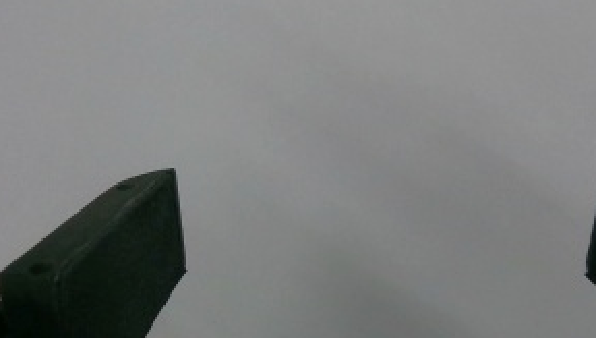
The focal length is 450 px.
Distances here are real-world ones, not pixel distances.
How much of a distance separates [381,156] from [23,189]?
4.70 inches

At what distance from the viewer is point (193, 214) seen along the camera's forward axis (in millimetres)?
151

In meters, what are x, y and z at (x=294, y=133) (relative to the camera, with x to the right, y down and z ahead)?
(-0.001, -0.013, 0.170)

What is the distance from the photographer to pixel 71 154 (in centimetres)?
15.7

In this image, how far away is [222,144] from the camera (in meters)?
0.165

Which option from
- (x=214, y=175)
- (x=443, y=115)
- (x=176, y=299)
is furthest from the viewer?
(x=443, y=115)

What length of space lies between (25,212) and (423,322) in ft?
0.419

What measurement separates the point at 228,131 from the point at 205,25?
0.172 feet

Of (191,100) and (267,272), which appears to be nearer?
(267,272)

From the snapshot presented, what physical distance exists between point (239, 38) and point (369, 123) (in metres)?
0.065

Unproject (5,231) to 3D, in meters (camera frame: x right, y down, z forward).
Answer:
(-0.086, 0.018, 0.143)

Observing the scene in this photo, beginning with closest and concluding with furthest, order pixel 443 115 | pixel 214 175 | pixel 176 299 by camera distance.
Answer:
1. pixel 176 299
2. pixel 214 175
3. pixel 443 115

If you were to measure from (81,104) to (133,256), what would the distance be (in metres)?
0.107

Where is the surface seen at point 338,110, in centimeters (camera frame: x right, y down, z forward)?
(1.6, -2.3, 17.7)

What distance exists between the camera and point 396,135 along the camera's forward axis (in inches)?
6.89

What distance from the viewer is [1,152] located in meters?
0.154

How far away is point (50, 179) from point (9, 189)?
11 mm

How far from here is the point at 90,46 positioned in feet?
0.583

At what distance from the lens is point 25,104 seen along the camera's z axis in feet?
0.536

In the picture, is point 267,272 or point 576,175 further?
point 576,175

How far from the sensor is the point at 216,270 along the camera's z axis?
144 millimetres

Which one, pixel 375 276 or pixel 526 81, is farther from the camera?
pixel 526 81

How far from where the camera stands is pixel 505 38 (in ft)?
0.687
